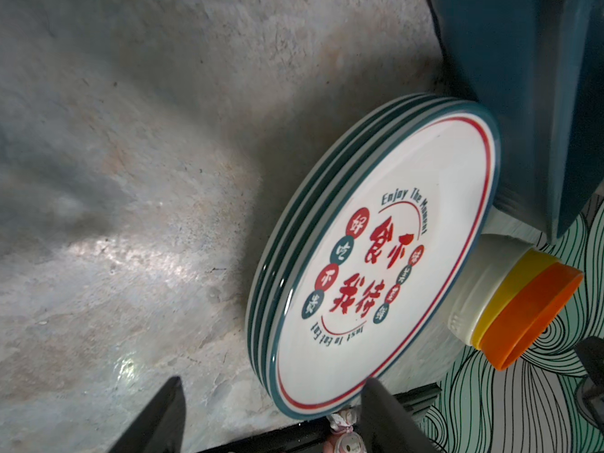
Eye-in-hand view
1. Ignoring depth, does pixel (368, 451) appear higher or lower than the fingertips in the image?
lower
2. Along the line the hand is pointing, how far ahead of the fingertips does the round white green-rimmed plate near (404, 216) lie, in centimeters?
11.2 centimeters
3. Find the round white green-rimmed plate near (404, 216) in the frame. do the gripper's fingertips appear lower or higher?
lower
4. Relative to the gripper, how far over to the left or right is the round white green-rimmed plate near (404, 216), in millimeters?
87 millimeters to the right
